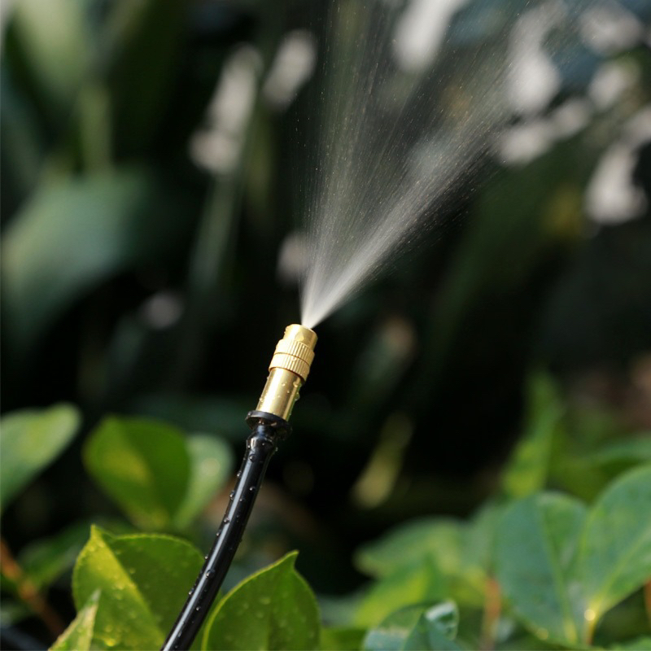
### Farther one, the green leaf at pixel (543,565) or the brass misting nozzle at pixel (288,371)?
the green leaf

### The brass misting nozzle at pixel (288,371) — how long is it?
about 2.6 cm

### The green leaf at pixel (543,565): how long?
about 5.0 cm

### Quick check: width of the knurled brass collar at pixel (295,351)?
about 1.1 cm

